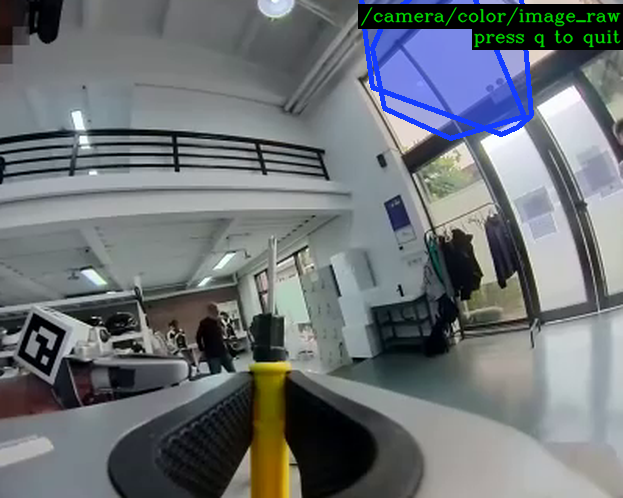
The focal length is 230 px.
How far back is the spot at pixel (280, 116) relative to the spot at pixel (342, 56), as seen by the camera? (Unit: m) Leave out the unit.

0.84

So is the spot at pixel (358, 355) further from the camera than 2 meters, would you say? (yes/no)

Yes.

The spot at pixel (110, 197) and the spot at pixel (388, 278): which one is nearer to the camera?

spot at pixel (110, 197)

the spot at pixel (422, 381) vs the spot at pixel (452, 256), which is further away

spot at pixel (452, 256)

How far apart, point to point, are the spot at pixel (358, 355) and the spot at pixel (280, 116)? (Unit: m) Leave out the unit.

4.40

